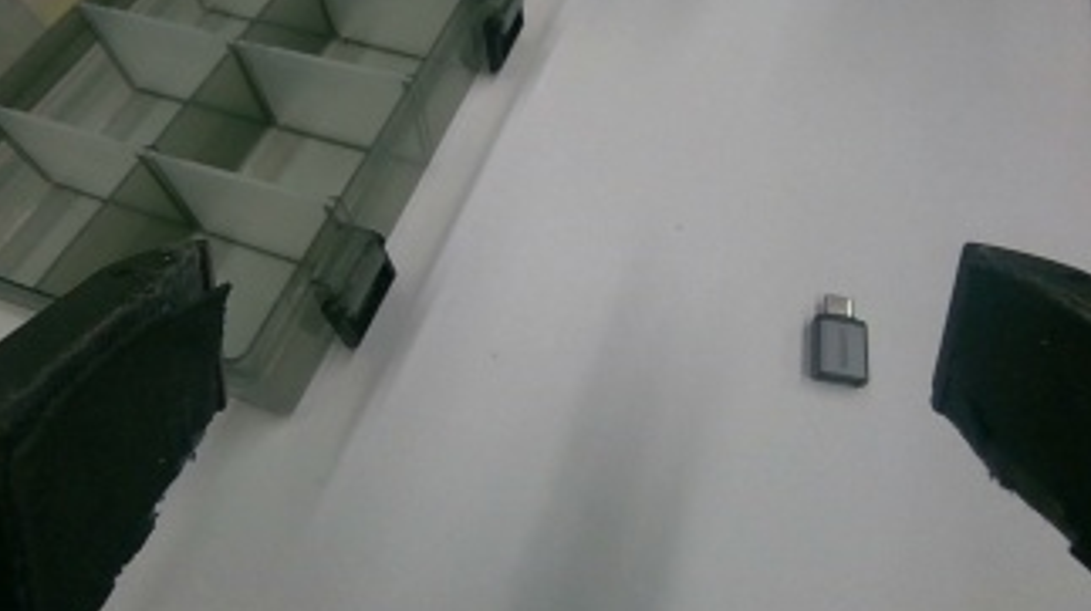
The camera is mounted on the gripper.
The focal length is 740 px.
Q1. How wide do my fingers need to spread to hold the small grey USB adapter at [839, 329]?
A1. 1.5 cm

